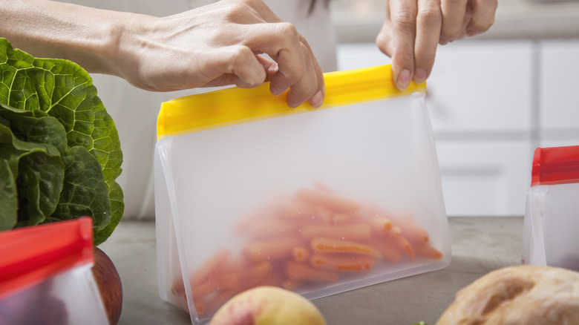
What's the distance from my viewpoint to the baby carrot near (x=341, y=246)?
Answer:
0.588 meters
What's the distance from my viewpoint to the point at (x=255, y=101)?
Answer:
0.572 meters
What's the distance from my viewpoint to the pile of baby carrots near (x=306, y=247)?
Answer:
0.582 meters
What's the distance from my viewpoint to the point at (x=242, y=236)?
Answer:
0.566 meters
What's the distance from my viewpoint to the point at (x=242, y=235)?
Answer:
0.566 meters
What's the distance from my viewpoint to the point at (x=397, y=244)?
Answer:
0.604 meters
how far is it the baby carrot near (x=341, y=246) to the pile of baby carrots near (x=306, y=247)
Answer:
0.026 meters
